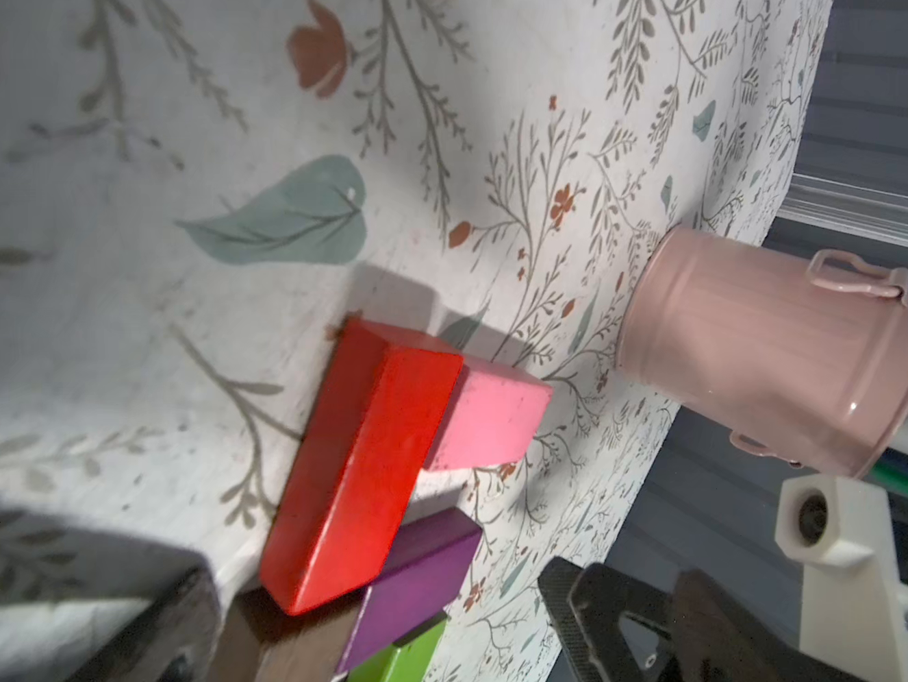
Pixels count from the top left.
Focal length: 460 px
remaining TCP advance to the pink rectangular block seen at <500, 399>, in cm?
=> That'd be 4.7 centimeters.
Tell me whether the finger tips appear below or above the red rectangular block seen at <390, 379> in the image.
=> In the image, the finger tips are below the red rectangular block seen at <390, 379>.
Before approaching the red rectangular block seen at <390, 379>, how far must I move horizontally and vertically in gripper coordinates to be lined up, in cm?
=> Go 1.1 centimeters left and 3.8 centimeters up.
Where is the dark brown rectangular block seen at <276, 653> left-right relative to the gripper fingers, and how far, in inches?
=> Looks like 1.4 inches left.
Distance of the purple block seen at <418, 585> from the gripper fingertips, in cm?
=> About 5.1 centimeters.
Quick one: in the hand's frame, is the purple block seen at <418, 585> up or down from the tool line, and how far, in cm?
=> Go 3.9 centimeters down.
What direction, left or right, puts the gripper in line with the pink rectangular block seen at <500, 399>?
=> Right, I think.
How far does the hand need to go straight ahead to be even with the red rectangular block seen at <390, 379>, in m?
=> Approximately 0.016 meters.
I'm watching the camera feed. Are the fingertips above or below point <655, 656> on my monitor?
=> In the frame, the fingertips are above point <655, 656>.
